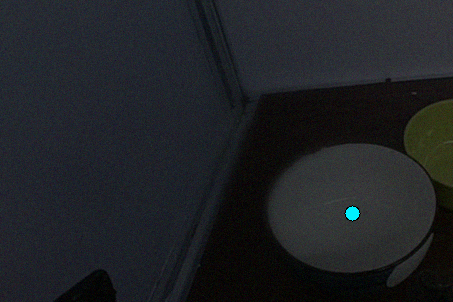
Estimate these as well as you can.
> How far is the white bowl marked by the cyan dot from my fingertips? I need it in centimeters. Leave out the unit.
18.1
